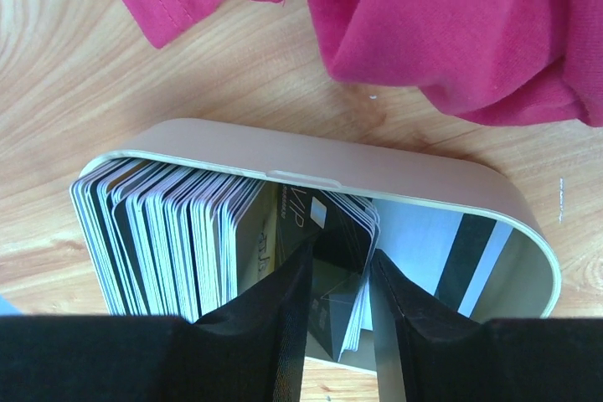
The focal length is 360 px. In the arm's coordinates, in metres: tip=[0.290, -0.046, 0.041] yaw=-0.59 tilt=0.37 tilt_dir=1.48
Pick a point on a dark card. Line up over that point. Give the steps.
Dark card: at (338, 252)
Going straight down, the gripper lands at: (343, 249)
Offset right in the image ≈ -0.003 m
Offset up in the image ≈ -0.003 m
Image right, in the arm's axes = (cos(yaw), sin(yaw)) = (cos(-0.59), sin(-0.59)) = (0.831, -0.556)
Image up, in the arm's axes = (-sin(yaw), cos(yaw)) = (0.556, 0.831)
Move = offset right × image right + offset up × image up = -0.003 × (0.831, -0.556) + (-0.003) × (0.556, 0.831) = (-0.004, -0.001) m
Goal = tip + move = (0.290, -0.046) + (-0.004, -0.001) = (0.286, -0.047) m
Distance to move = √((-0.004)² + (-0.001)²) = 0.004 m
Already lined up (within 0.02 m)? 0.004 < 0.02, so yes
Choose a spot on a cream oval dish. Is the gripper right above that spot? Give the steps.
Cream oval dish: at (318, 163)
Going straight down, the gripper lands at: (343, 249)
Offset right in the image ≈ -0.009 m
Offset up in the image ≈ 0.039 m
Image right, in the arm's axes = (cos(yaw), sin(yaw)) = (cos(-0.59), sin(-0.59)) = (0.831, -0.556)
Image up, in the arm's axes = (-sin(yaw), cos(yaw)) = (0.556, 0.831)
Move = offset right × image right + offset up × image up = -0.009 × (0.831, -0.556) + 0.039 × (0.556, 0.831) = (0.014, 0.037) m
Goal = tip + move = (0.290, -0.046) + (0.014, 0.037) = (0.304, -0.009) m
Distance to move = √(0.014² + 0.037²) = 0.040 m
Lined up (within 0.02 m)? 0.040 ≥ 0.02, so no
